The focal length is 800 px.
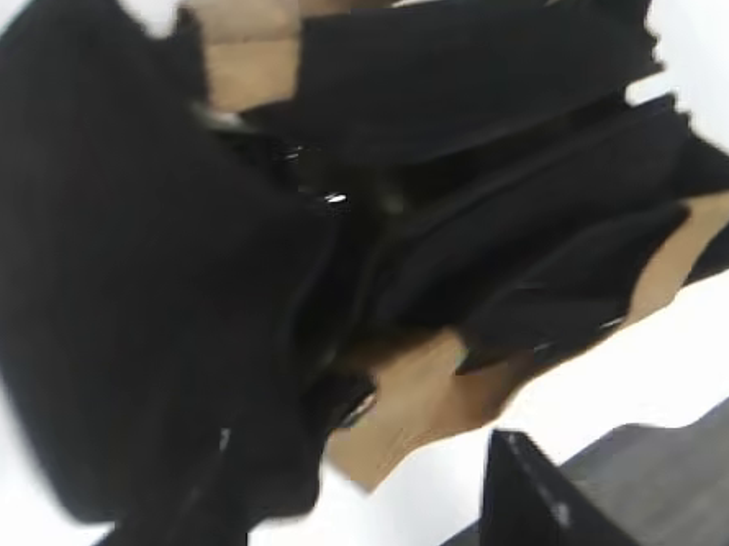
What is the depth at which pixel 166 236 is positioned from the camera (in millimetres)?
207

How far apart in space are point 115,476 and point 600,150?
7.53 inches

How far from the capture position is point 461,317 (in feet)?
0.713

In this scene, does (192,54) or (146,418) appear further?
(146,418)

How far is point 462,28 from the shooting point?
0.811 feet

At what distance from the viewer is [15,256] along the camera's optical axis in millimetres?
269

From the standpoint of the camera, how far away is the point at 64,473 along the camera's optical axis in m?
0.312

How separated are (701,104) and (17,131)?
0.477 metres

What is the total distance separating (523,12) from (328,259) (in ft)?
0.385

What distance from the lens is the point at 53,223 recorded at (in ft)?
0.797

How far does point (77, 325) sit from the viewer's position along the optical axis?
25.2 centimetres

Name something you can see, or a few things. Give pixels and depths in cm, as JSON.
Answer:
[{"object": "bag", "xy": [140, 266], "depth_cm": 21.8}]

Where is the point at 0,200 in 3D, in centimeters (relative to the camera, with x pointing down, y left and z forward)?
(-2.4, 11.9, 26.4)

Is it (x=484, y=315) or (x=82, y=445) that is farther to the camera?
(x=82, y=445)

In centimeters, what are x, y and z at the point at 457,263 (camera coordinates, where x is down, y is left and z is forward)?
(-0.3, -2.6, 22.4)

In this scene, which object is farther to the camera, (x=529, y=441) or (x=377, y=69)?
(x=377, y=69)

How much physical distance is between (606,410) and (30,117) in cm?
37.0

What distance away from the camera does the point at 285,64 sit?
0.216 metres
